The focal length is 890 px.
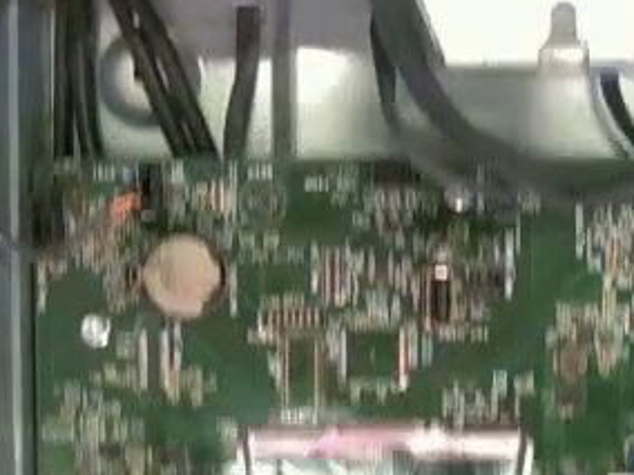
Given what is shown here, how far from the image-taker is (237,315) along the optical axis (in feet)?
0.754

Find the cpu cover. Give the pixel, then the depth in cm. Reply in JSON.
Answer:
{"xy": [385, 442], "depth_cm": 22.8}

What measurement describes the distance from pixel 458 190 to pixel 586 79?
49 millimetres

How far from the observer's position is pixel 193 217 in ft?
0.756

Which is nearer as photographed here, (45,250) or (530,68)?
(530,68)

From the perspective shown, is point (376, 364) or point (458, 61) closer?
point (458, 61)

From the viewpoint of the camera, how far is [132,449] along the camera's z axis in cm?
23.1

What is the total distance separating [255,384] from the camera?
0.754 ft

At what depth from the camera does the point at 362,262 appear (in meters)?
0.228

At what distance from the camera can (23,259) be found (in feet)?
0.750

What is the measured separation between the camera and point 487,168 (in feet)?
0.608

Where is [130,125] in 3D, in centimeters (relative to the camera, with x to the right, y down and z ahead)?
(-5.1, -3.1, 24.7)

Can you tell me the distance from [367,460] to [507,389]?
0.041 metres

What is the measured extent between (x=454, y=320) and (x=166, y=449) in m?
0.082

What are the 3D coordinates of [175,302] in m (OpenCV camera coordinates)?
(-0.036, 0.016, 0.225)

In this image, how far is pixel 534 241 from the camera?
0.226 m

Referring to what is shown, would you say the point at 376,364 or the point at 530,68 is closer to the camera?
the point at 530,68

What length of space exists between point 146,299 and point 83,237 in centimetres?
2.3
